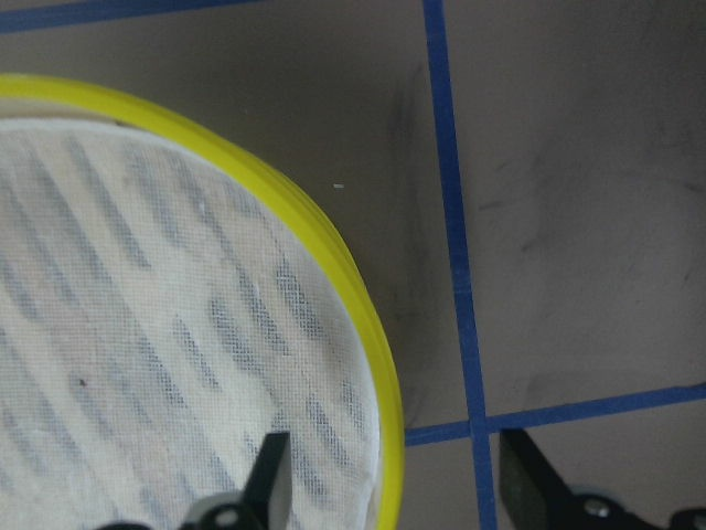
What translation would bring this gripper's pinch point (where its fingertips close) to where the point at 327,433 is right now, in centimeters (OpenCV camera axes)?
(-2.3, 0.2, 2.6)

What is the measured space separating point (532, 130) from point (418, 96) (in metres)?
0.061

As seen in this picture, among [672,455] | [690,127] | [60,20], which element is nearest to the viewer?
[60,20]

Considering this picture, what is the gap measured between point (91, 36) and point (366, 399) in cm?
21.5

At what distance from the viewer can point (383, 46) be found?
25.2 cm

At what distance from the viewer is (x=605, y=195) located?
0.269m

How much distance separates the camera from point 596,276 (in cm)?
27.5

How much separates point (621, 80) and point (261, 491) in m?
0.259

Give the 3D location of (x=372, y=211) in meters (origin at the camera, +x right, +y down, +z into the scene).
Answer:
(0.006, -0.026, 0.263)

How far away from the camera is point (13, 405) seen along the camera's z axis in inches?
7.06

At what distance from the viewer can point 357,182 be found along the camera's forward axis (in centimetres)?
26.0

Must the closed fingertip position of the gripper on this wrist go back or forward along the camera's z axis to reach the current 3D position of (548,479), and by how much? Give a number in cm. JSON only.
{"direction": "back", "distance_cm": 3.8}

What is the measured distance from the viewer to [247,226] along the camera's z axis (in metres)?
0.172

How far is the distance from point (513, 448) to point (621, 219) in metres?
0.183

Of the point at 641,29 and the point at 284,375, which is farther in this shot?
the point at 641,29

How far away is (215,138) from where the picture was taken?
13.8 centimetres

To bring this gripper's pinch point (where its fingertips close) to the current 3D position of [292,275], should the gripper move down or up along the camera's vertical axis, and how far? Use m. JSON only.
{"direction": "up", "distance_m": 0.055}

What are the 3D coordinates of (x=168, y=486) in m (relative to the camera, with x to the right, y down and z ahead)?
(-0.070, 0.082, 0.186)

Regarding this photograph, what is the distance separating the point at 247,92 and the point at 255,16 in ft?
0.119

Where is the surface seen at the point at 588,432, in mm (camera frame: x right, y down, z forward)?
(129, 96, 286)

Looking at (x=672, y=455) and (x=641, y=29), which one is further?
(x=672, y=455)

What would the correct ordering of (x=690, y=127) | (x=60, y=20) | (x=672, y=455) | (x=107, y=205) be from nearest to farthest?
(x=107, y=205)
(x=60, y=20)
(x=690, y=127)
(x=672, y=455)

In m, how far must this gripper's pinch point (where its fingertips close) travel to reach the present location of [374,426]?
0.014

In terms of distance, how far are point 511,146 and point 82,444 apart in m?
0.232

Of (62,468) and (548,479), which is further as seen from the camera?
(62,468)

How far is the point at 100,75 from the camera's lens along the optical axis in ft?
0.808

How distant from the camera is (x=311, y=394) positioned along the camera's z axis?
0.183 meters
